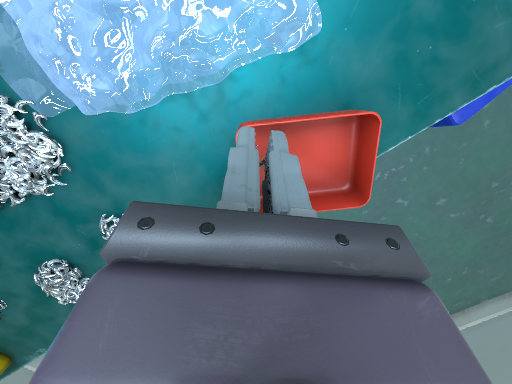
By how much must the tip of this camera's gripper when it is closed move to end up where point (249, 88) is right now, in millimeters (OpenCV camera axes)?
(-9, -68, 50)

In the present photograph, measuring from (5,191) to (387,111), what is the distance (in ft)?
1.353

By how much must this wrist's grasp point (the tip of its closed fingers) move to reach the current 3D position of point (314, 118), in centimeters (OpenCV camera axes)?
(4.7, -3.0, 2.6)

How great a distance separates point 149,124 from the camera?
0.210 m

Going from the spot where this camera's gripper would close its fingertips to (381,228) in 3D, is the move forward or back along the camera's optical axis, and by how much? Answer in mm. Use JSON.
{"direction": "back", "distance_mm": 77}

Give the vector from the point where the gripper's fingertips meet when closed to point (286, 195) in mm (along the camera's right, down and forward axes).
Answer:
(11, 35, -56)

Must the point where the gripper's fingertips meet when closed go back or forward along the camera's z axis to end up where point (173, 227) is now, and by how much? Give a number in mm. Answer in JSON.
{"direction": "back", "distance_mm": 89}

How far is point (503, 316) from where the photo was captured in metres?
1.427

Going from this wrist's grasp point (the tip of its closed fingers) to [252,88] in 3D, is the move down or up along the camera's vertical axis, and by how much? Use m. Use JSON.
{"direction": "up", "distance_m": 0.068}

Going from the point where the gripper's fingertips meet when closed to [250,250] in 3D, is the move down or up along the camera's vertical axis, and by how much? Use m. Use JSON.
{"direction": "down", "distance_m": 0.050}

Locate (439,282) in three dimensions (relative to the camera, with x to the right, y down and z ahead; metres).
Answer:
(1.272, 0.627, 1.419)

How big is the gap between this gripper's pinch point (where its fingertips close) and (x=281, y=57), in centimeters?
10.2

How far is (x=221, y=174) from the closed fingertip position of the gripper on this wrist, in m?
0.096

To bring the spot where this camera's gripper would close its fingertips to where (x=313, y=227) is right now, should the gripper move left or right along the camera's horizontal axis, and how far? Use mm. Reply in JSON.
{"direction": "right", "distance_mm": 16}

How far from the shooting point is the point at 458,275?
1398 mm

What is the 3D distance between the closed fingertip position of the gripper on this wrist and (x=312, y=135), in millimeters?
94

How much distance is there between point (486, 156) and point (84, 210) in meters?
1.608

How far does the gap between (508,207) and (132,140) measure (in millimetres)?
1863

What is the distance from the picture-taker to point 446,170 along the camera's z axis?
106.7 centimetres

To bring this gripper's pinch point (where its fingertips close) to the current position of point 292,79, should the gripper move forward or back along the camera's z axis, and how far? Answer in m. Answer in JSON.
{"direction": "forward", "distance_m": 0.048}
